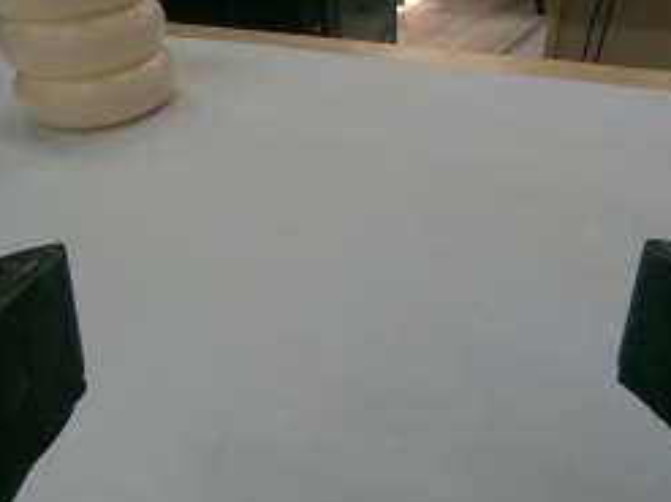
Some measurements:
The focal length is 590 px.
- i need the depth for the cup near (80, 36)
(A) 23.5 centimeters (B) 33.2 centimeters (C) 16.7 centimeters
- (B)
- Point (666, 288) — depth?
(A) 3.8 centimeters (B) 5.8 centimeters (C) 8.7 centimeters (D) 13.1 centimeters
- (C)
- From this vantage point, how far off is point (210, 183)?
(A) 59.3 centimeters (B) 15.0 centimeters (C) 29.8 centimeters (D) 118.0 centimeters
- (C)
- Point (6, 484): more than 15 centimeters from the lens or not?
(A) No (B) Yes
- (A)
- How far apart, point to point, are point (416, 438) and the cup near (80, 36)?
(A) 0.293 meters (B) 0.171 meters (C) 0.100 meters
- (A)
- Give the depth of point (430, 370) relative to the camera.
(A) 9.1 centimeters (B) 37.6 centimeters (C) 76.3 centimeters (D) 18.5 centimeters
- (D)
